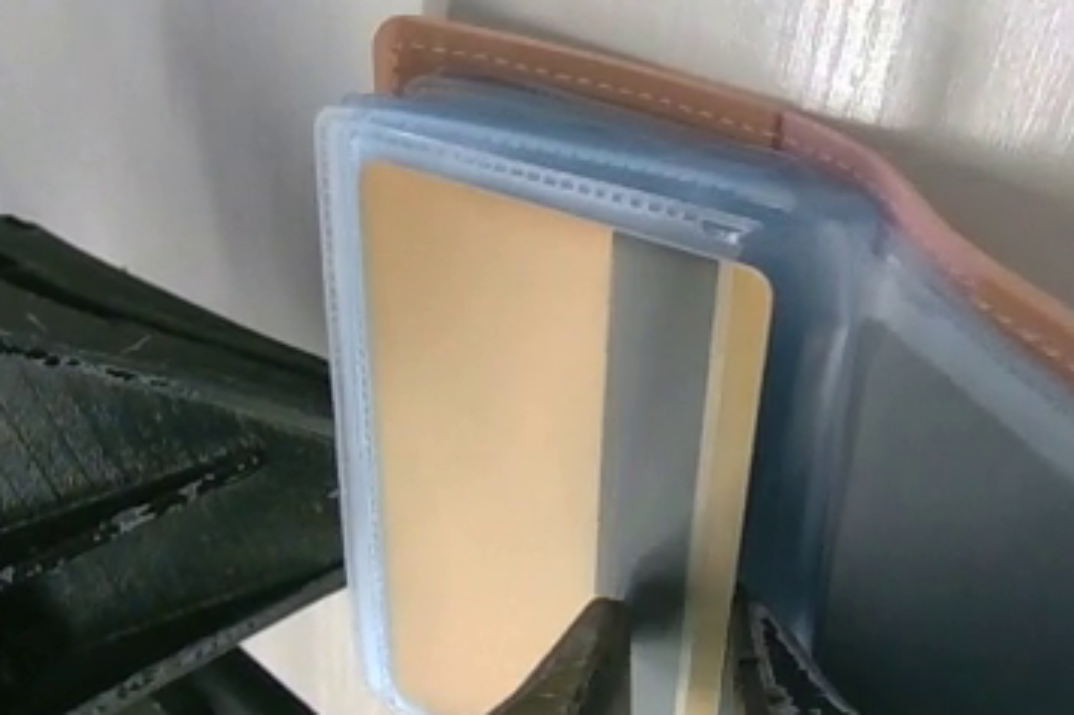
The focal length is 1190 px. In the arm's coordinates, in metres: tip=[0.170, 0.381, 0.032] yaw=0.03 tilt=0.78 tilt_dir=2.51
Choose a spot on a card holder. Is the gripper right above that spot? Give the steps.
Card holder: at (1054, 601)
Where the gripper would land: (684, 616)
Error right in the image ≈ 0.044 m
Error up in the image ≈ 0.016 m
Image right, in the arm's axes = (cos(yaw), sin(yaw)) = (cos(0.03), sin(0.03)) = (1.000, 0.030)
Image up, in the arm's axes = (-sin(yaw), cos(yaw)) = (-0.030, 1.000)
Move = error right * image right + error up * image up = 0.044 * (1.000, 0.030) + 0.016 * (-0.030, 1.000) = (0.044, 0.017) m
Goal = tip + move = (0.170, 0.381) + (0.044, 0.017) = (0.214, 0.398) m
Distance to move = sqrt(0.044^2 + 0.017^2) = 0.047 m
Lined up (within 0.02 m)? 0.047 >= 0.02, so no
